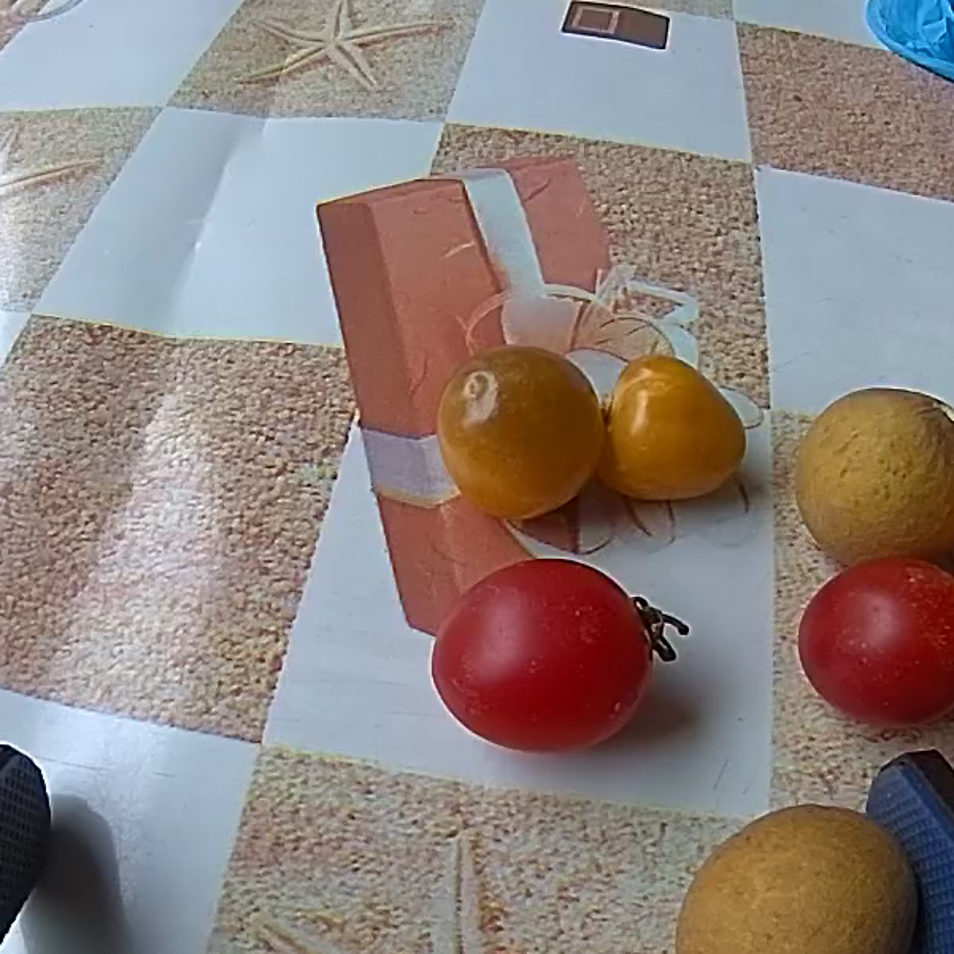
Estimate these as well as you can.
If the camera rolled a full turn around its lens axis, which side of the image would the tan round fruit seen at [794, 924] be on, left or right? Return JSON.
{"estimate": "right"}
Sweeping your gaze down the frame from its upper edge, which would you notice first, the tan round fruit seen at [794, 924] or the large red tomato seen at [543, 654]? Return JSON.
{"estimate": "the large red tomato"}
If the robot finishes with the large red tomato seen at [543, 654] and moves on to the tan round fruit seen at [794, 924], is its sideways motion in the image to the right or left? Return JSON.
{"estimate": "right"}
